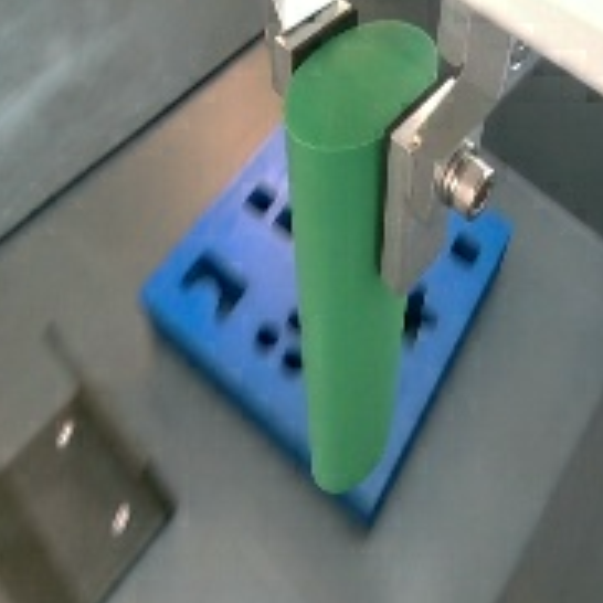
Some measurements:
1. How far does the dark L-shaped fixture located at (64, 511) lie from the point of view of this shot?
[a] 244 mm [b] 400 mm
b
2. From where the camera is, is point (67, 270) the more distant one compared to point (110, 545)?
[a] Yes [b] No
a
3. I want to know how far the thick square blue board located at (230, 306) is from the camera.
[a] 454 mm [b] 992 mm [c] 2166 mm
a
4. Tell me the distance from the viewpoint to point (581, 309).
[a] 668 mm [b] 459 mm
b
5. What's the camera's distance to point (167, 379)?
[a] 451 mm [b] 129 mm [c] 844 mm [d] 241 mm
a
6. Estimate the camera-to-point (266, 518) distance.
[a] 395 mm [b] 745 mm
a
